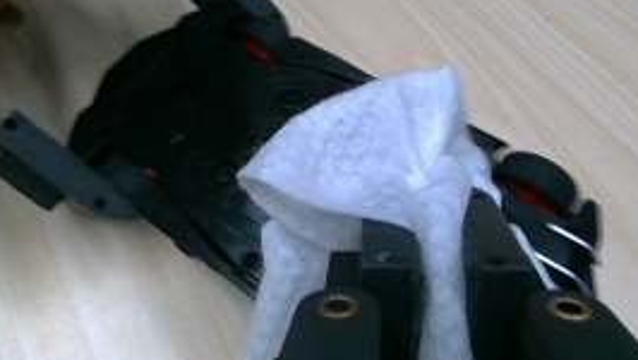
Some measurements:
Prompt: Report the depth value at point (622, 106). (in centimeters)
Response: 19.2 cm.

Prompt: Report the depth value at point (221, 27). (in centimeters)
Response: 16.3 cm.

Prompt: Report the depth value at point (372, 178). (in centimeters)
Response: 9.0 cm.

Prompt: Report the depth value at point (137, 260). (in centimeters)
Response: 15.3 cm.

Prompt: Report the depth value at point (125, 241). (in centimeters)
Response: 15.6 cm.

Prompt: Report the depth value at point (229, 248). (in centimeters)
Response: 12.9 cm.

